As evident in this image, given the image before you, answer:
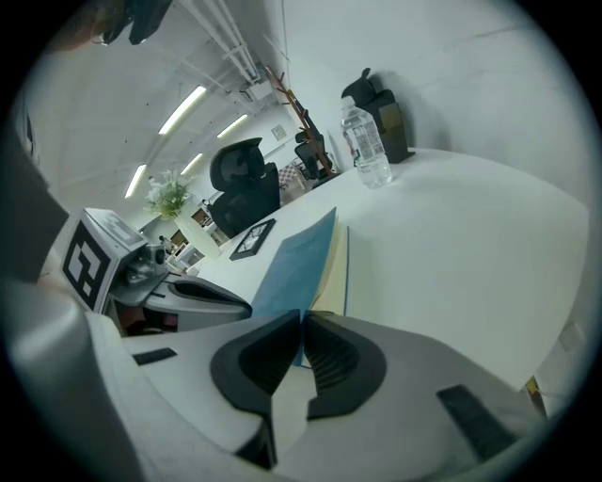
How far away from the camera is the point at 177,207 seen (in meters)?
0.373

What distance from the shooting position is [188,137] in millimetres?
3059

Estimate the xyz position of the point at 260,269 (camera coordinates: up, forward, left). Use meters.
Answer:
(-0.066, 0.281, 0.091)

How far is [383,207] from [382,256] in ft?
0.364

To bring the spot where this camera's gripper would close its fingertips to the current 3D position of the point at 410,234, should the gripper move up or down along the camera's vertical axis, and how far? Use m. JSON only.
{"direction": "up", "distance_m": 0.057}

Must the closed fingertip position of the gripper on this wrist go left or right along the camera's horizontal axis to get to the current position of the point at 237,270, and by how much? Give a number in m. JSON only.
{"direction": "left", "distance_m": 0.159}

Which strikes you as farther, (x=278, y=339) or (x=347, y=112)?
(x=347, y=112)

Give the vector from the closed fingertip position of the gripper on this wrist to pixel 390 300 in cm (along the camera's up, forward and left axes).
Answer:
(-1.0, 1.5, -9.3)

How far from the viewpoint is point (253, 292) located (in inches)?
9.30

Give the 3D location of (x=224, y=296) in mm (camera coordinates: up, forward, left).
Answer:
(-65, 139, 89)

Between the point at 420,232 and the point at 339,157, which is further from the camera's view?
the point at 339,157

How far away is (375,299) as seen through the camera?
0.427 feet

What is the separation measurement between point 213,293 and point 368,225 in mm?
237

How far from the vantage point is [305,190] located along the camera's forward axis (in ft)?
10.931

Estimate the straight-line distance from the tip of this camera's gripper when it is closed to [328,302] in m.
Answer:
0.058

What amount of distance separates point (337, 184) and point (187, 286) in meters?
0.443

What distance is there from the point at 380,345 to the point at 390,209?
22.5cm

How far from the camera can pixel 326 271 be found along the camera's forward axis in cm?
17.4

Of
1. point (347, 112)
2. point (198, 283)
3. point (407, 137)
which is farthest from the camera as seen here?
point (407, 137)

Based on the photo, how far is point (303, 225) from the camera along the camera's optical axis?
0.330 m

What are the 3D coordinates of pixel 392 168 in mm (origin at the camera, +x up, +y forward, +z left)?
(185, 323, -238)

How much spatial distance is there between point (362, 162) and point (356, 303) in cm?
26.4

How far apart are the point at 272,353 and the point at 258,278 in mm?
211

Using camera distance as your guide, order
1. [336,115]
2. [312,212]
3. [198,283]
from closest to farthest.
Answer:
[198,283]
[312,212]
[336,115]

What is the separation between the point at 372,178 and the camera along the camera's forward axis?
27.6 centimetres

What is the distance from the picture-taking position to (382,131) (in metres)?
0.340

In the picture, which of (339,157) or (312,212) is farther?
(339,157)
